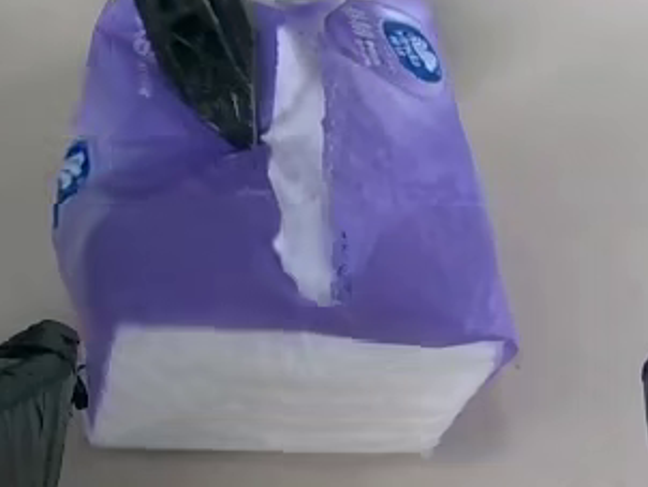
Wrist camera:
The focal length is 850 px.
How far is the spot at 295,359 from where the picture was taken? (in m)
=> 0.169 m.
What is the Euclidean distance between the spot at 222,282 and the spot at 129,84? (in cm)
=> 5.5 cm.
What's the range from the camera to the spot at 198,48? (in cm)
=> 18.6 cm.
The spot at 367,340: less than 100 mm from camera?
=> No.
